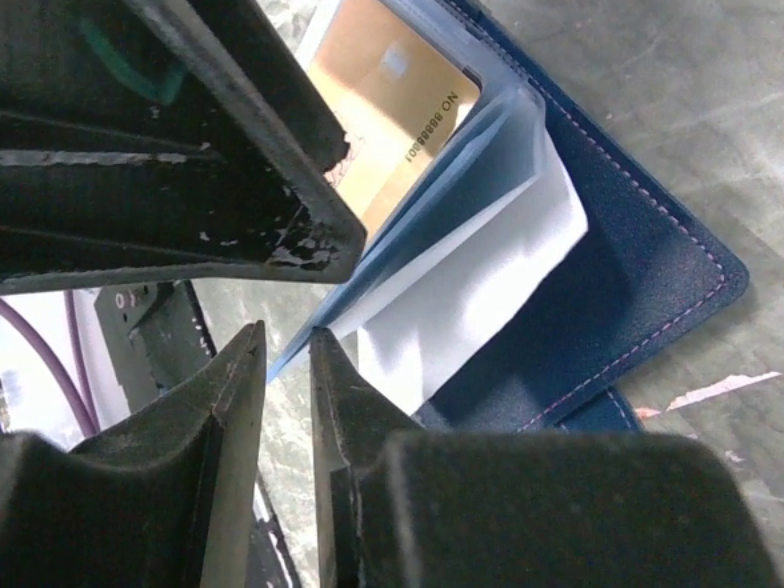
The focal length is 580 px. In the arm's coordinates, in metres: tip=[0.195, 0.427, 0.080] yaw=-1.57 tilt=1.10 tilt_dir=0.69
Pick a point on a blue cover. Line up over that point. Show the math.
Blue cover: pixel (648, 275)
Going straight down, the gripper lands at: (431, 311)
Offset right in the picture: about 0.062 m
Offset up in the picture: about 0.018 m
Picture right, in the arm's axes = (cos(yaw), sin(yaw)) = (cos(-1.57), sin(-1.57)) = (0.001, -1.000)
Picture up, in the arm's axes = (-sin(yaw), cos(yaw)) = (1.000, 0.001)
Move = offset right * picture right + offset up * picture up = 0.062 * (0.001, -1.000) + 0.018 * (1.000, 0.001) = (0.018, -0.062) m
Target = tip + move = (0.195, 0.427) + (0.018, -0.062) = (0.213, 0.365) m
Distance to move = sqrt(0.018^2 + (-0.062)^2) = 0.065 m
Already lined up (within 0.02 m)? 0.065 >= 0.02, so no
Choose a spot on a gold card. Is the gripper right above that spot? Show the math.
Gold card: pixel (402, 95)
Going straight down, the gripper lands at: (431, 311)
Offset right in the picture: about -0.002 m
Offset up in the picture: about 0.066 m
Picture right, in the arm's axes = (cos(yaw), sin(yaw)) = (cos(-1.57), sin(-1.57)) = (0.001, -1.000)
Picture up, in the arm's axes = (-sin(yaw), cos(yaw)) = (1.000, 0.001)
Move = offset right * picture right + offset up * picture up = -0.002 * (0.001, -1.000) + 0.066 * (1.000, 0.001) = (0.066, 0.002) m
Target = tip + move = (0.195, 0.427) + (0.066, 0.002) = (0.261, 0.429) m
Distance to move = sqrt(0.066^2 + 0.002^2) = 0.066 m
Lined up (within 0.02 m)? 0.066 >= 0.02, so no
